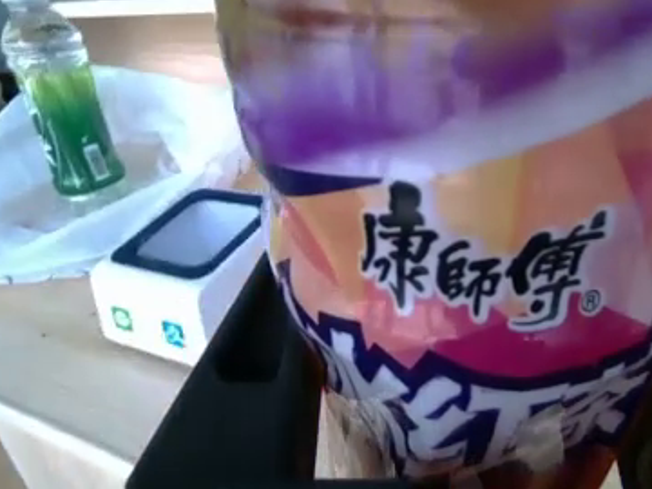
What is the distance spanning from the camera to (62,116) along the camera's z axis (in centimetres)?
63.4

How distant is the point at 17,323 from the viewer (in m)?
0.461

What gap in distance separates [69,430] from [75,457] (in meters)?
0.019

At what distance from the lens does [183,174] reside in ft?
1.849

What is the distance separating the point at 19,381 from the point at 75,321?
0.190 feet

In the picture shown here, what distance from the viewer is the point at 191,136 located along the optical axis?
0.649 metres

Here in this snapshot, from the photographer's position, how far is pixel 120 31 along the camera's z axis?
3.297ft

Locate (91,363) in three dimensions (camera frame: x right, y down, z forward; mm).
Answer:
(-145, 74, 400)

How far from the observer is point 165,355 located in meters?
0.373

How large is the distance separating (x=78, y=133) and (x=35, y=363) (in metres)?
0.309

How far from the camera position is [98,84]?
2.456ft

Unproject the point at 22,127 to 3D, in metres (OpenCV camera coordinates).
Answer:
(-0.319, -0.126, 0.679)

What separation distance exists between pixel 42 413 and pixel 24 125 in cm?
41.8

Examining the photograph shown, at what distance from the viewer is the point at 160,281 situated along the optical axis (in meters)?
0.347

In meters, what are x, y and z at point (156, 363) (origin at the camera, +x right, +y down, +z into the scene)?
(-0.102, 0.073, 0.385)

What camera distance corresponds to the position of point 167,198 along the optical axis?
529 millimetres
